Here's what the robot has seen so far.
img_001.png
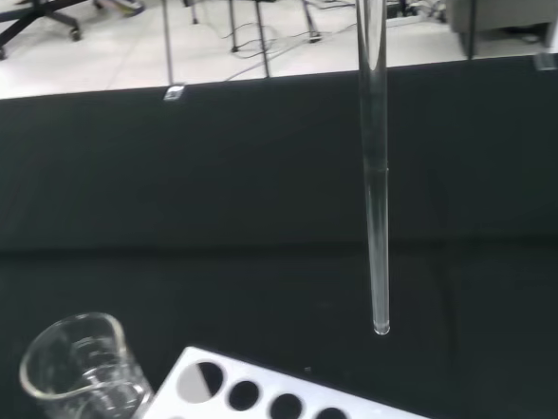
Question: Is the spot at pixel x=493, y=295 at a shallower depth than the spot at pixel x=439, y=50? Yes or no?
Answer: Yes

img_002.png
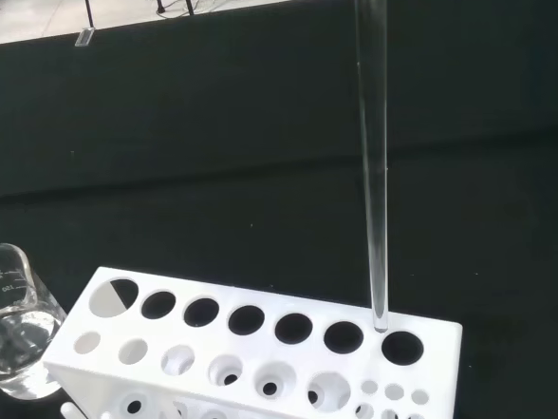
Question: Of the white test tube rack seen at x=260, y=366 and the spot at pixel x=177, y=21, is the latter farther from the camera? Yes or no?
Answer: Yes

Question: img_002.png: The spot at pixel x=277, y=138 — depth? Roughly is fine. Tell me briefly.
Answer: 590 millimetres or so.

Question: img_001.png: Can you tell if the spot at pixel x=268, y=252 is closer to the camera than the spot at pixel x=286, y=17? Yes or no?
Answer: Yes

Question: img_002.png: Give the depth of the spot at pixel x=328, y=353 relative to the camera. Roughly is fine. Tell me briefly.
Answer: Roughly 313 millimetres.

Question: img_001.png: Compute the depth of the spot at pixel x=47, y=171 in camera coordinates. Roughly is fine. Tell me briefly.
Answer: 735 millimetres, roughly.

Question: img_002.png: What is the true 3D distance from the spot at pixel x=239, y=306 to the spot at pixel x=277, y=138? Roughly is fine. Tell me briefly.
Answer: approx 280 millimetres

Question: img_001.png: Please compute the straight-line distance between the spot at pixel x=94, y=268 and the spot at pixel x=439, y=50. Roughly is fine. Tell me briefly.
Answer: Around 2140 millimetres, point to point.

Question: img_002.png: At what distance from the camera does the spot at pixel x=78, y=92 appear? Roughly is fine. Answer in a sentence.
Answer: It's 709 millimetres away.

